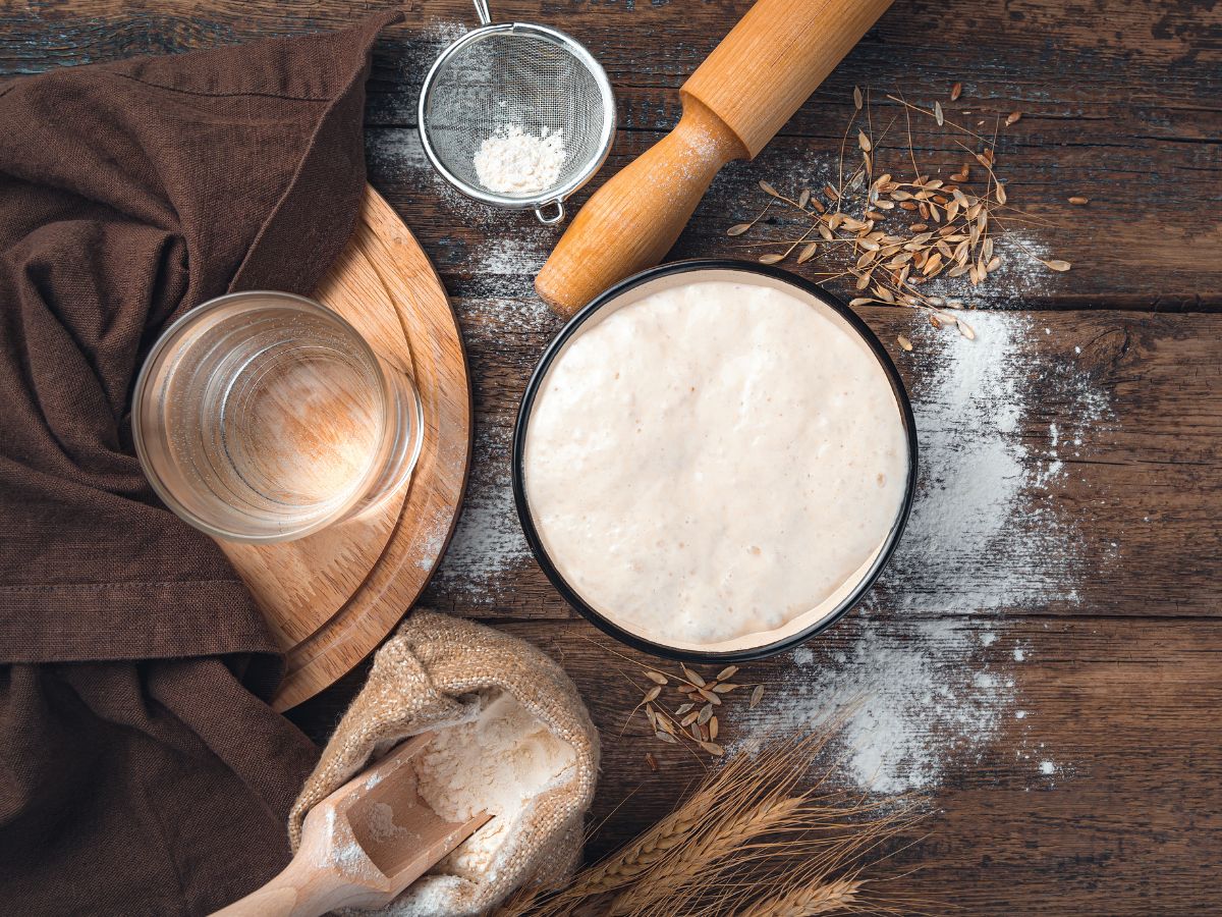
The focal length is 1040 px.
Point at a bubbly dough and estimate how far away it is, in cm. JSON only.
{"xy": [714, 460], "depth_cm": 38.7}
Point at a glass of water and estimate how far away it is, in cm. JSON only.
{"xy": [271, 418], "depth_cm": 42.4}
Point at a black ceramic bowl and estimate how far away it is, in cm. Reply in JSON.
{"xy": [622, 300], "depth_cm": 39.4}
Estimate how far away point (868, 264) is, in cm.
46.2
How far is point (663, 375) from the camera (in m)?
0.39
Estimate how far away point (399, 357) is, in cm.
43.0
